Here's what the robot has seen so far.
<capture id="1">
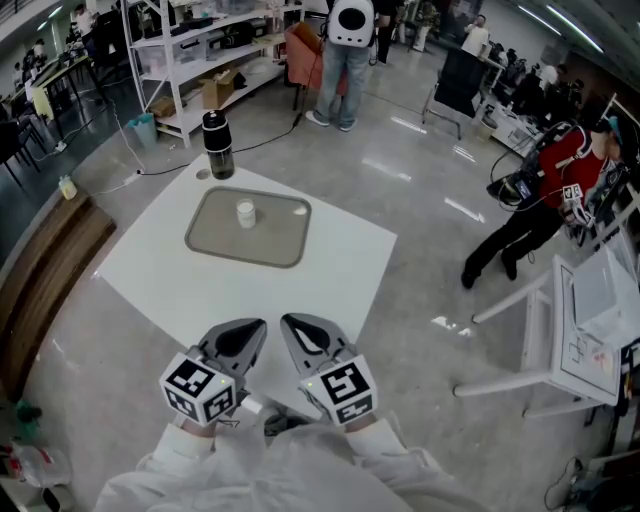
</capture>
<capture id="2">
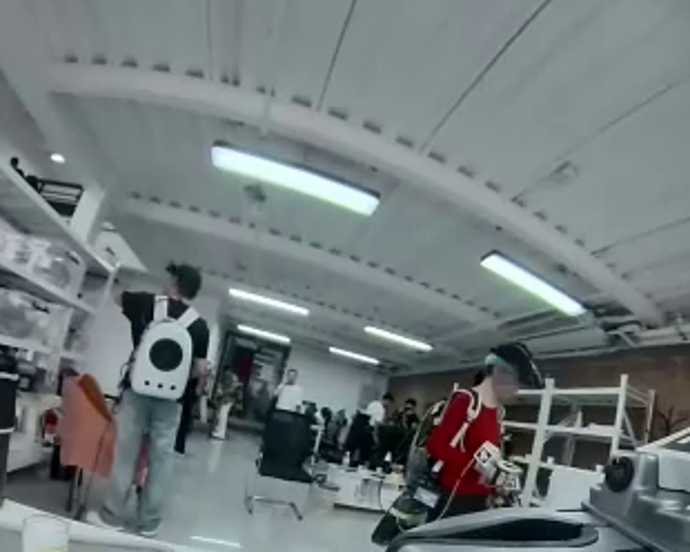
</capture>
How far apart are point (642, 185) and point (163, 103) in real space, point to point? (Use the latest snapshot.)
about 3.22 metres

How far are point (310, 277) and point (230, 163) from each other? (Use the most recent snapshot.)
about 2.54 metres

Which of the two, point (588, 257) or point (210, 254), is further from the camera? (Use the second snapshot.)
point (210, 254)

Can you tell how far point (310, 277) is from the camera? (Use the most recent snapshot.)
about 4.84 metres

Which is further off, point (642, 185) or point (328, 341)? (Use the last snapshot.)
point (328, 341)

